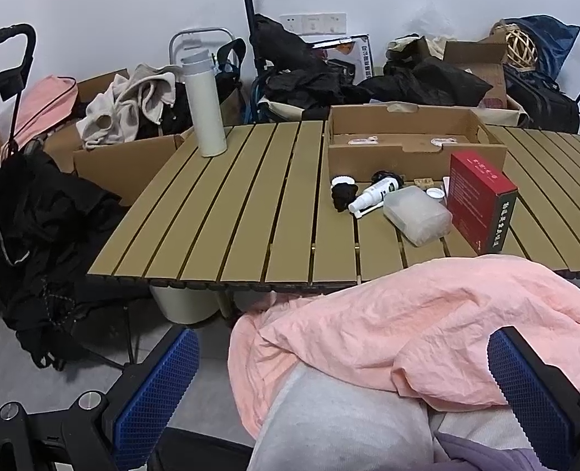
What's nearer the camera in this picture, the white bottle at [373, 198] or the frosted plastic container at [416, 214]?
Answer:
frosted plastic container
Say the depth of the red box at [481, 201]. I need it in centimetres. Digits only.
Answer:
36.3
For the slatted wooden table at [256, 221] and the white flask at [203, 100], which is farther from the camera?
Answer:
white flask
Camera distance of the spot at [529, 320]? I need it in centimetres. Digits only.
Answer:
22.9
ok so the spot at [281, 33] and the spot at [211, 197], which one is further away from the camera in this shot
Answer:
spot at [281, 33]
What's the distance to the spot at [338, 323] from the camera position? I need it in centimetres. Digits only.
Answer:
31.5
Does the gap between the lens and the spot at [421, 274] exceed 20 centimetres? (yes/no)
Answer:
Yes.
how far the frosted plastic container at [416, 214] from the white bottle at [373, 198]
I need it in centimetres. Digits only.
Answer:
8.5
